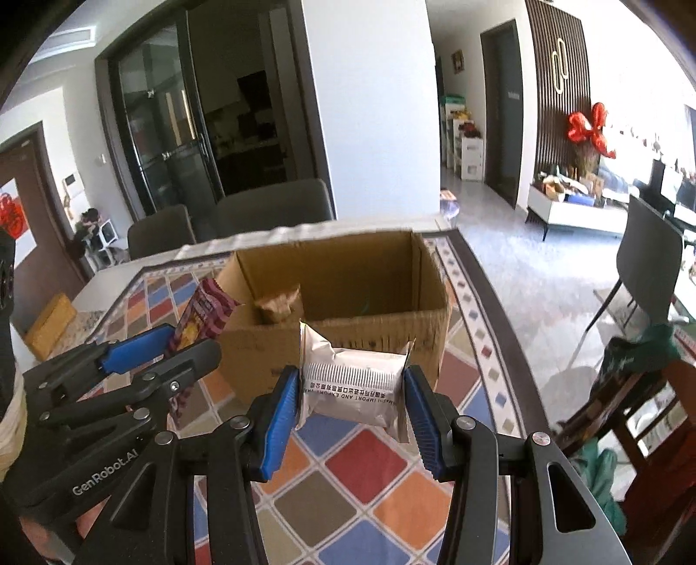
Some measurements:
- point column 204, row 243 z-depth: 74 cm
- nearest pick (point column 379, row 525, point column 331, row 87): Point column 379, row 525
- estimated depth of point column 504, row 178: 255 cm
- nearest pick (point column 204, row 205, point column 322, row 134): Point column 322, row 134
